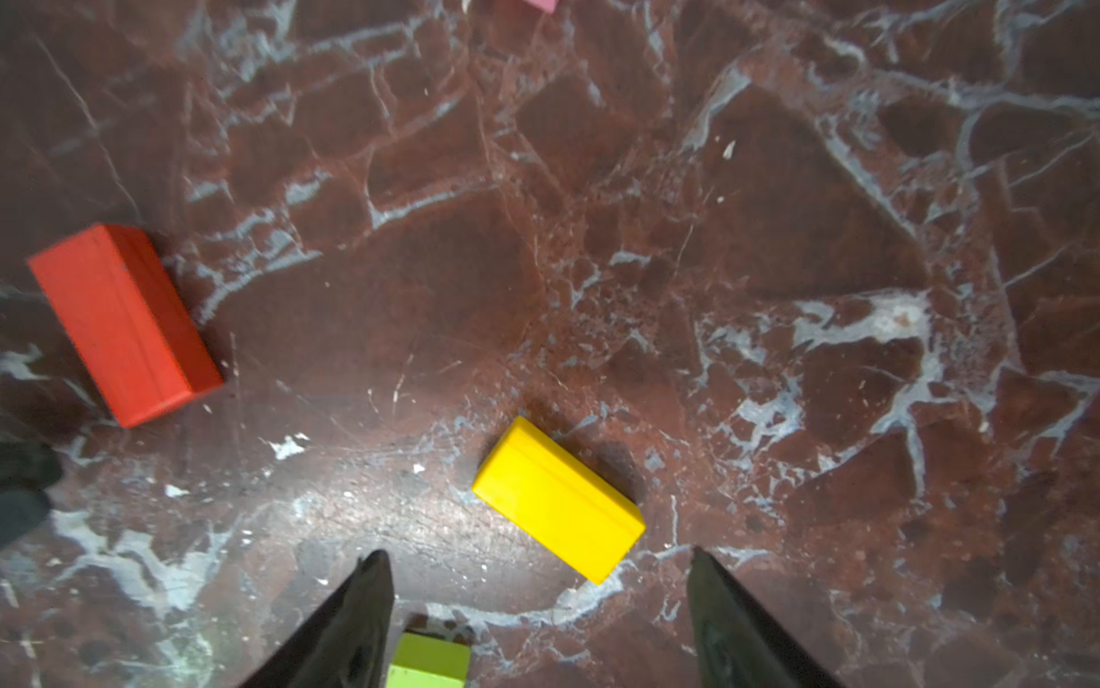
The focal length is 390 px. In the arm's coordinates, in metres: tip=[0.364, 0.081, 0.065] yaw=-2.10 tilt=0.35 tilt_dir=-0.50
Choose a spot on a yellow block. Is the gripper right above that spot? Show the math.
Yellow block: pixel (533, 481)
Where the gripper would land: (541, 480)
Error right in the image: about -0.003 m
Error up in the image: about -0.001 m
Image right, in the arm's axes = (cos(yaw), sin(yaw)) = (cos(-2.10), sin(-2.10)) = (-0.505, -0.863)
Image up, in the arm's axes = (-sin(yaw), cos(yaw)) = (0.863, -0.505)
Move = error right * image right + error up * image up = -0.003 * (-0.505, -0.863) + (-0.001) * (0.863, -0.505) = (0.001, 0.003) m
New position = tip + move = (0.364, 0.081) + (0.001, 0.003) = (0.365, 0.084) m
Length of the move = sqrt(0.001^2 + 0.003^2) = 0.003 m
Lined up (within 0.02 m)? 0.003 < 0.02, so yes
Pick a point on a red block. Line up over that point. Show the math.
Red block: pixel (101, 276)
Where the gripper would land: (541, 480)
Error right in the image: about -0.149 m
Error up in the image: about 0.066 m
Image right, in the arm's axes = (cos(yaw), sin(yaw)) = (cos(-2.10), sin(-2.10)) = (-0.505, -0.863)
Image up, in the arm's axes = (-sin(yaw), cos(yaw)) = (0.863, -0.505)
Move = error right * image right + error up * image up = -0.149 * (-0.505, -0.863) + 0.066 * (0.863, -0.505) = (0.132, 0.095) m
New position = tip + move = (0.364, 0.081) + (0.132, 0.095) = (0.496, 0.176) m
Length of the move = sqrt(0.132^2 + 0.095^2) = 0.163 m
Lined up already (within 0.02 m)? 0.163 >= 0.02, so no
